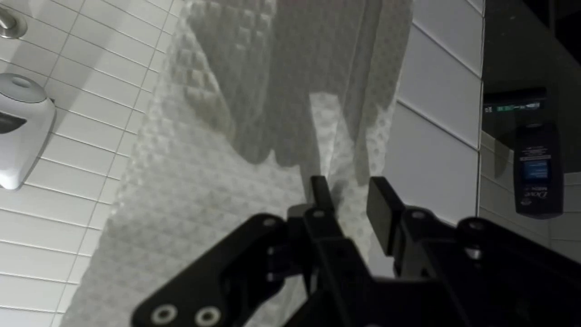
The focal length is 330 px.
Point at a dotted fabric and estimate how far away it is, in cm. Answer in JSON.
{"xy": [269, 116], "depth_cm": 17.9}
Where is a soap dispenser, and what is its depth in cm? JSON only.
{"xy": [27, 107], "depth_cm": 84.8}
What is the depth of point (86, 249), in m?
0.95
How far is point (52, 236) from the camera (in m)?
0.91
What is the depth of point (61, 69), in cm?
97.3
